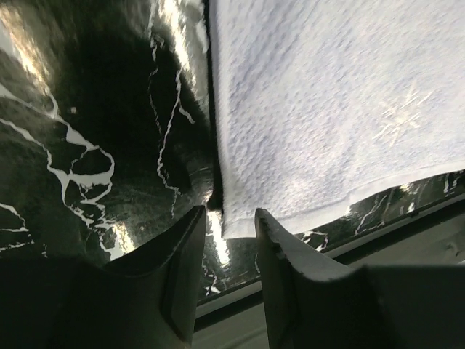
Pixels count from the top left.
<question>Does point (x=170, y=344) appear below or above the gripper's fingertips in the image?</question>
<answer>below</answer>
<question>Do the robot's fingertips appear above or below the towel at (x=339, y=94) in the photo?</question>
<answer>below</answer>
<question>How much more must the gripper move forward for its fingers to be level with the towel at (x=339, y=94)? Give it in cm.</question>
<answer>5.2</answer>
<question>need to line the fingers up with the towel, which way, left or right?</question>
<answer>right</answer>
